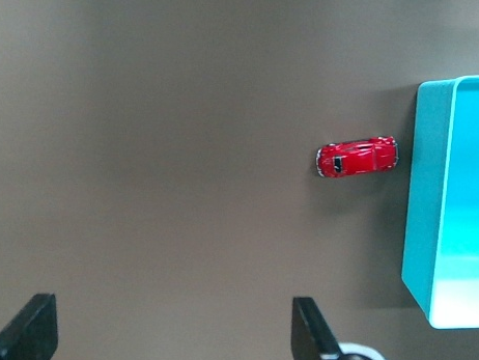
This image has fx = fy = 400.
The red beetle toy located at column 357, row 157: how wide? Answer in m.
0.041 m

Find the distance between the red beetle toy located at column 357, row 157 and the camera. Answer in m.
0.483 m

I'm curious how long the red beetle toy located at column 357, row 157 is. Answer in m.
0.095 m

